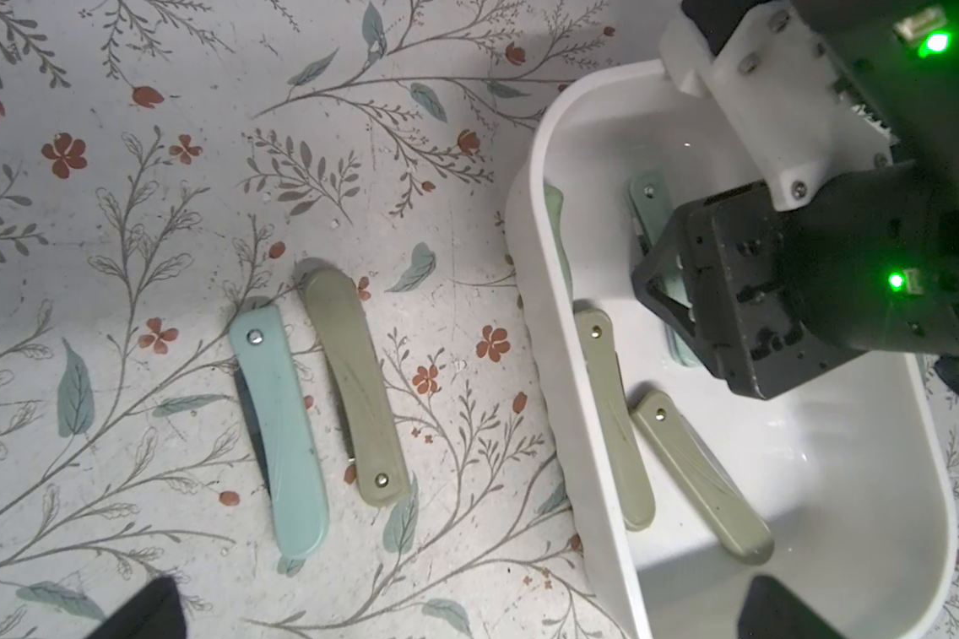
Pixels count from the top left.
* **lateral correction for the storage box at (834, 478):** right: 19.6 centimeters
* **depth to the storage box at (834, 478):** 29.6 centimeters
